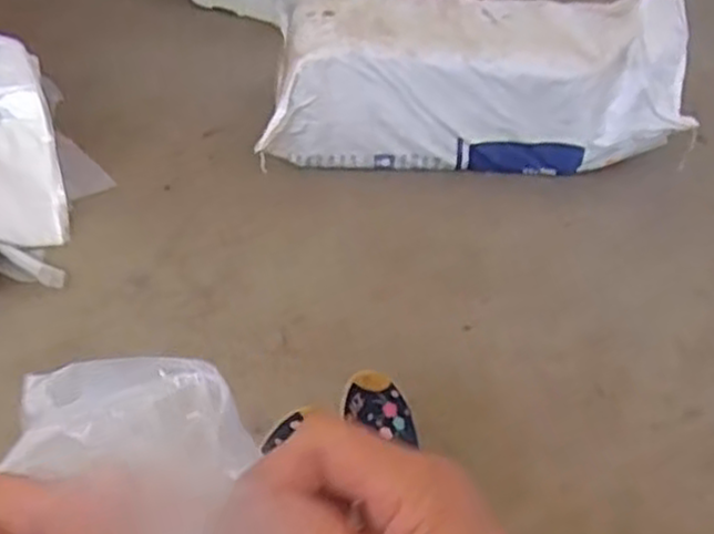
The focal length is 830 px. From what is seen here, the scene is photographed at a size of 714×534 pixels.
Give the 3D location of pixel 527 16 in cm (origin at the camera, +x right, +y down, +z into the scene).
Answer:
(34.3, -50.5, 168.5)

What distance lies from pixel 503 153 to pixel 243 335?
71.3 cm

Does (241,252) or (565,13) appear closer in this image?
(241,252)

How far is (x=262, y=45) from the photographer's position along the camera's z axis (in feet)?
7.107

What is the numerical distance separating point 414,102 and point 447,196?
0.192 m

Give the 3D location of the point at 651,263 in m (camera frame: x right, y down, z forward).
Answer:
(0.538, -0.007, 1.500)

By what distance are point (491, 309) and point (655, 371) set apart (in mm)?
272

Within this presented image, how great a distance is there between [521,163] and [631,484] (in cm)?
78.4

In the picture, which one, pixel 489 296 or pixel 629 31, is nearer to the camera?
pixel 489 296

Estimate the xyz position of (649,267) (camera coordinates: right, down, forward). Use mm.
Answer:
(534, 1, 1501)

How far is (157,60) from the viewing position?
2066mm

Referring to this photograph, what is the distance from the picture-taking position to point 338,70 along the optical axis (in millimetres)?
1571

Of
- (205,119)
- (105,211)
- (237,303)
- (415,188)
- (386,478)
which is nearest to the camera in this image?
(386,478)

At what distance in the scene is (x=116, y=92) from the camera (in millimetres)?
1911

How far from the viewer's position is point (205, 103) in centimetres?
193.0

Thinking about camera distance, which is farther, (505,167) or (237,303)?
(505,167)

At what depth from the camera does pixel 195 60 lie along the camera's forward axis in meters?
2.090

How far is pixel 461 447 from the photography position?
1147mm

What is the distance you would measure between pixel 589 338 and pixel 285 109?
70.5cm

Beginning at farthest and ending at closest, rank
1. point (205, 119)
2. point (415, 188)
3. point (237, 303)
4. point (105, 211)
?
point (205, 119)
point (415, 188)
point (105, 211)
point (237, 303)

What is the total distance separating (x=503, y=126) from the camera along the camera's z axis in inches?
64.76

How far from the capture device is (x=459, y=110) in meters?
1.609

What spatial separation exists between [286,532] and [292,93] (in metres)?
1.369
